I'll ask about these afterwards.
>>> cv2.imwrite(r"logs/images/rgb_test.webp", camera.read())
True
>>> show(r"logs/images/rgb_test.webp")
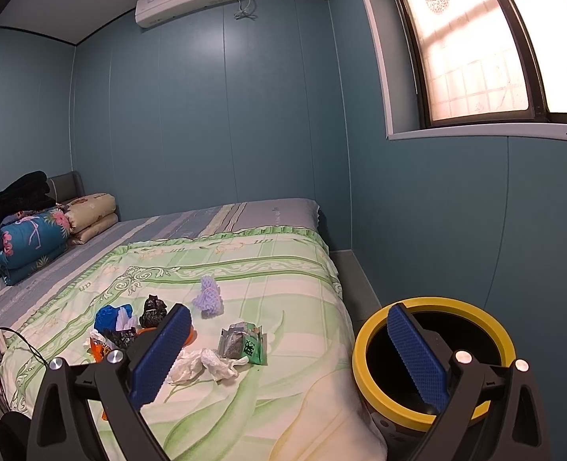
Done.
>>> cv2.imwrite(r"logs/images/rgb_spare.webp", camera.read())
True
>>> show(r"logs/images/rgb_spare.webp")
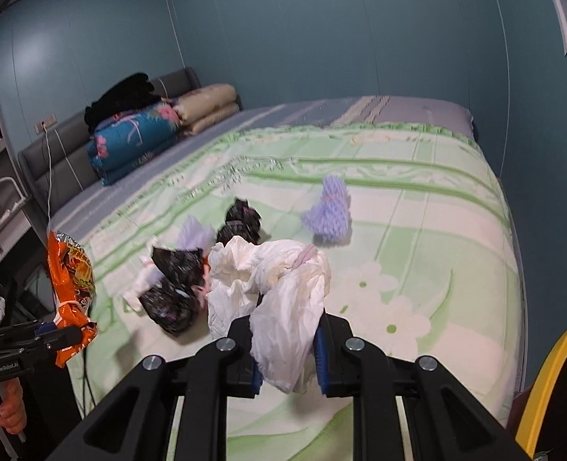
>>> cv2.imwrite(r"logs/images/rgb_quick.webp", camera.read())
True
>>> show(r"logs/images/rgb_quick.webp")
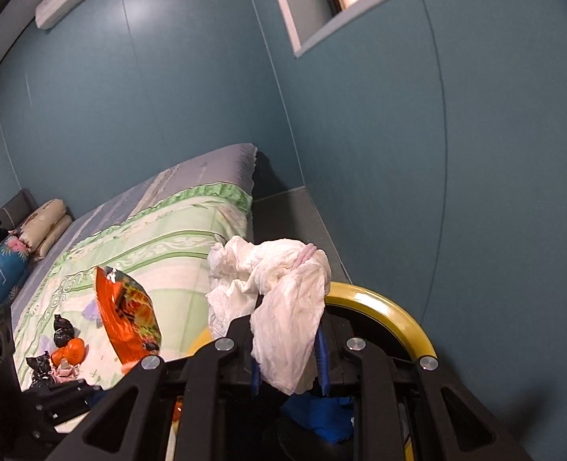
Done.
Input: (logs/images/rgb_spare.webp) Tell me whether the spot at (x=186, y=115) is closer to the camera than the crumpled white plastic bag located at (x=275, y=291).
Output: No.
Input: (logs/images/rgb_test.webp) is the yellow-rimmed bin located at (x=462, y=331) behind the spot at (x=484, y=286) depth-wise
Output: No.
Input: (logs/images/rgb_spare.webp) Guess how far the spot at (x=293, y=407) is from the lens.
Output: About 16.3 cm.
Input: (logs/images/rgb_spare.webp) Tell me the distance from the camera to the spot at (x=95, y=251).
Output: Depth: 49.5 cm.
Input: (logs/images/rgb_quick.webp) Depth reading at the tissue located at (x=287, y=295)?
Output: 9.5 cm.
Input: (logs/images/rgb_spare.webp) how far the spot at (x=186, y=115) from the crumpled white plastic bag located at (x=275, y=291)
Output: 175.7 cm or so.
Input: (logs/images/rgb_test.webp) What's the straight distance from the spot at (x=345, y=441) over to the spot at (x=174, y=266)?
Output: Around 72.4 cm.
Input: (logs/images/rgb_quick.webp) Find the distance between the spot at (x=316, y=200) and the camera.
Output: The camera is 139.0 cm from the spot at (x=316, y=200).
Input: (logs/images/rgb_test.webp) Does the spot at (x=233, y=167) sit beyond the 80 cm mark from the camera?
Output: Yes.
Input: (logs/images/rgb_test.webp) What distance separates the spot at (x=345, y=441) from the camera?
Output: It's about 20.5 cm away.
